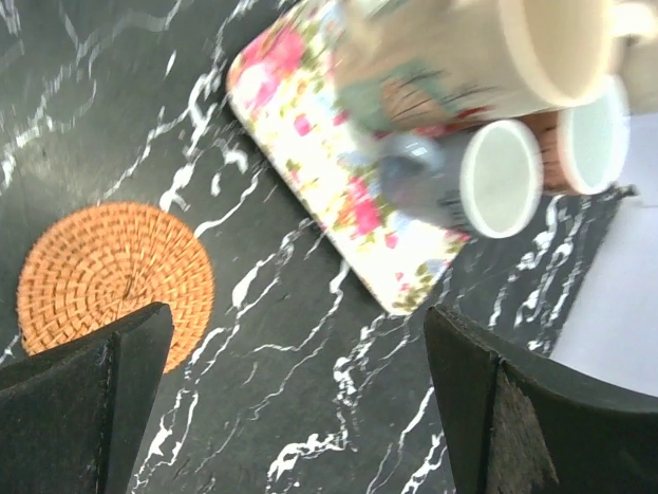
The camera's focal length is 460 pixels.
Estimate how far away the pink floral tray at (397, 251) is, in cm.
31.5
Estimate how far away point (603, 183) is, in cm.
30.9
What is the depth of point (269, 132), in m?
0.28
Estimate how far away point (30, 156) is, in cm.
21.5
